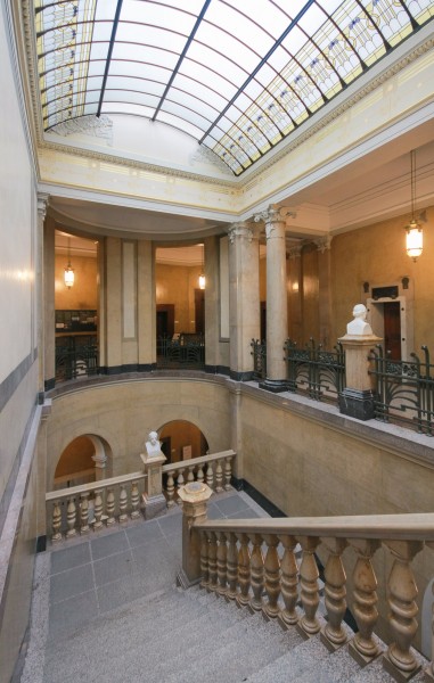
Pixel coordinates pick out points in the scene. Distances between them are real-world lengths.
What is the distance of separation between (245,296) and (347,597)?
5946mm

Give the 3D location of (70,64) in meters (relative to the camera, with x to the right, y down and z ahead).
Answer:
(-2.42, -4.57, 5.32)

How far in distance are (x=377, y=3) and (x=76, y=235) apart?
7588 mm

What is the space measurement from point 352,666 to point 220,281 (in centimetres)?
835

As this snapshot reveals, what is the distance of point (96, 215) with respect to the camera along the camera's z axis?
826 cm

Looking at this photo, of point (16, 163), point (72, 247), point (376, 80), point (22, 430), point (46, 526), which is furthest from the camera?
point (72, 247)

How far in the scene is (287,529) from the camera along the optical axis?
2.07 metres

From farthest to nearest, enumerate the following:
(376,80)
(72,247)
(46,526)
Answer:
1. (72,247)
2. (46,526)
3. (376,80)

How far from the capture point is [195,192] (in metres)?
7.54

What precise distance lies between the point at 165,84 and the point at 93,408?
7304 mm

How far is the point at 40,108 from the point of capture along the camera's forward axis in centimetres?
499

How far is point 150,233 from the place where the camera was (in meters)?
9.61

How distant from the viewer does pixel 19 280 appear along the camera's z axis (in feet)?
11.1

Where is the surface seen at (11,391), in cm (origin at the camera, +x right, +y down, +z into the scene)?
(-167, 40, 263)

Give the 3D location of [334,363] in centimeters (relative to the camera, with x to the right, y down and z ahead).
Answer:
(197, 37, 544)

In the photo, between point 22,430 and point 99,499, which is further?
point 99,499

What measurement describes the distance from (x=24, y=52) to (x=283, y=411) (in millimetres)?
6217

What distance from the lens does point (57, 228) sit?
8.26m

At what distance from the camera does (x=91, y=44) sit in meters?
5.15

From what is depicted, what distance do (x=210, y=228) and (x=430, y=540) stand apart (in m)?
8.85

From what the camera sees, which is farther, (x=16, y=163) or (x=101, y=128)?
(x=101, y=128)

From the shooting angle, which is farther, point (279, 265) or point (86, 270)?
point (86, 270)

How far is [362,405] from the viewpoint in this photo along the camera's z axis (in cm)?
461
